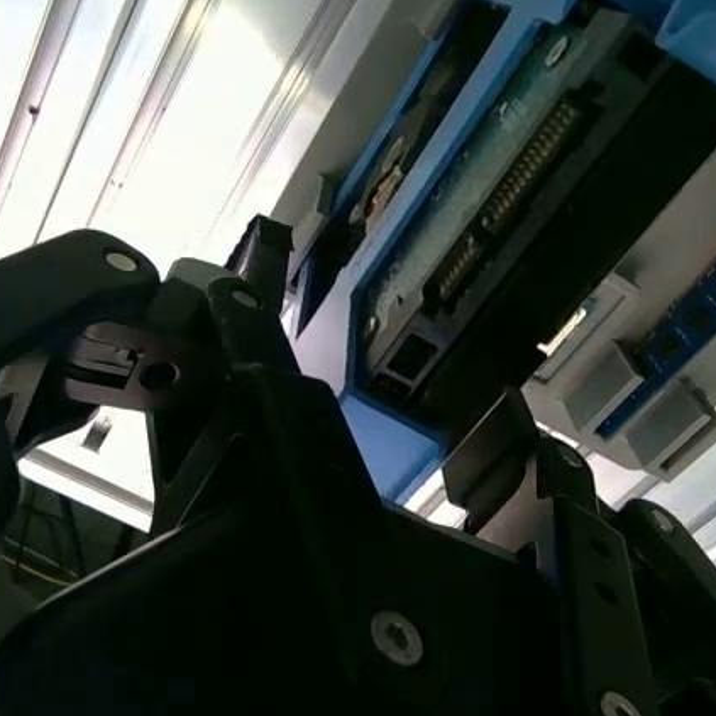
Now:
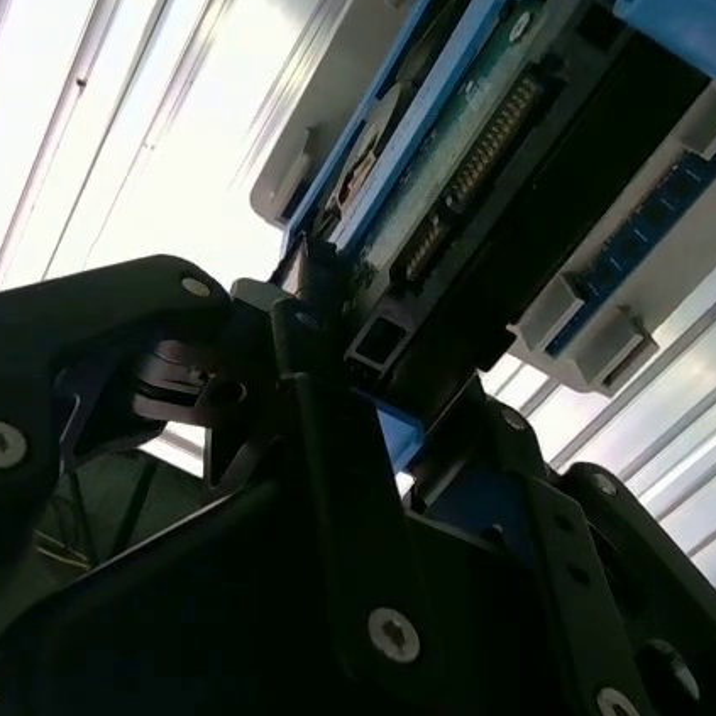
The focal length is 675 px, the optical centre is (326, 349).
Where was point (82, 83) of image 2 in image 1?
[34, 111]
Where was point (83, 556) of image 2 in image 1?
[75, 573]
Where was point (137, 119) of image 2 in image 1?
[101, 153]
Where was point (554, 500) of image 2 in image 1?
on the gripper
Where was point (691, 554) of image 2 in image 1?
out of view
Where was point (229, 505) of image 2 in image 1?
on the gripper
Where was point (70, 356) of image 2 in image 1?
on the gripper
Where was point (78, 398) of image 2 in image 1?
on the gripper
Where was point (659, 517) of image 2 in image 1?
hidden
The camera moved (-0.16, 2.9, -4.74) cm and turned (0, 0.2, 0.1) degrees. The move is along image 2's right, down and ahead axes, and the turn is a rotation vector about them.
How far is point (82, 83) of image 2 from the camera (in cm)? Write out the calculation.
In image 1: (34, 111)
Lens distortion: small
Corrected for the turn = (34, 111) rotated by (0, -0.2, -0.1) degrees = (31, 111)
Shift in x = 31 - 82 = -51 px
Pixels from centre = 31 - 326 = -295 px
Depth = (focal length × move right - pixels from centre × move ahead) / shift = (675 × (-0.16) - (-295) × (-4.74)) / (-51) = (-108 - 1398.3) / (-51) = -1506.3 / (-51) = 29.5 cm
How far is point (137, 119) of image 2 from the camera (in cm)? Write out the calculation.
In image 1: (101, 153)
Lens distortion: small
Corrected for the turn = (101, 153) rotated by (0, -0.2, -0.1) degrees = (98, 153)
Shift in x = 98 - 137 = -39 px
Pixels from centre = 98 - 326 = -228 px
Depth = (focal length × move right - pixels from centre × move ahead) / shift = (675 × (-0.16) - (-228) × (-4.74)) / (-39) = (-108 - 1080.72) / (-39) = -1188.72 / (-39) = 30.5 cm
